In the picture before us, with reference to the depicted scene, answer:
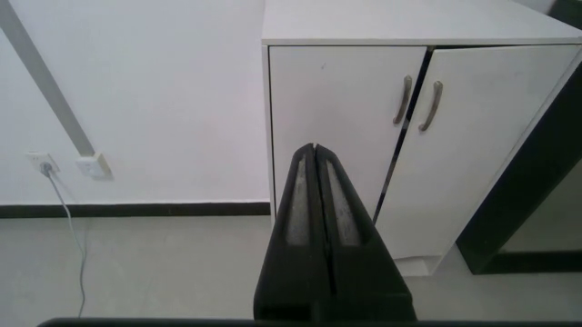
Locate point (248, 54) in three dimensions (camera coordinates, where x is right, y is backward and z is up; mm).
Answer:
(-100, -739, 276)

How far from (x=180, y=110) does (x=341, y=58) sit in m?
0.541

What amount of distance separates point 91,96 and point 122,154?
208 mm

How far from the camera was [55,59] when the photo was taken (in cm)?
73.6

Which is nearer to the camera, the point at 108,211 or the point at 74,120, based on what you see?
the point at 74,120

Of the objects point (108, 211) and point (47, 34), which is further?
point (108, 211)

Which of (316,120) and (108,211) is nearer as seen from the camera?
(316,120)

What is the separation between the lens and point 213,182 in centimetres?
104.9

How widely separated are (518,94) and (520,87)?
1.3 centimetres

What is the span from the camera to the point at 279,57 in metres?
0.452

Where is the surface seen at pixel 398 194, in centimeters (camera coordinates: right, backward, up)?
(25.7, -70.3, -6.5)

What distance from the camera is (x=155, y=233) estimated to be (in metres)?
1.098

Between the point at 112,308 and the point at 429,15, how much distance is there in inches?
44.67

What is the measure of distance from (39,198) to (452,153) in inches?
52.28

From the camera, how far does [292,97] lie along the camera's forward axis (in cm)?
50.1

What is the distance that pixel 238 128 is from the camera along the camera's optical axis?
890 mm

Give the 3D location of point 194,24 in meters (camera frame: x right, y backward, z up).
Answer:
(-0.219, -0.691, 0.330)

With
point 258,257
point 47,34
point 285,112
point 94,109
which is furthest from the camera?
point 258,257

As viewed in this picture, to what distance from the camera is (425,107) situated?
0.535 metres

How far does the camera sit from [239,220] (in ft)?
3.753

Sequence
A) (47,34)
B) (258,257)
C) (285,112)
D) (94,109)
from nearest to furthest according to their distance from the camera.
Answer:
1. (285,112)
2. (47,34)
3. (94,109)
4. (258,257)

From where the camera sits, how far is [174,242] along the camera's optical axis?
3.543ft

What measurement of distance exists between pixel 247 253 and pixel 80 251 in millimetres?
589
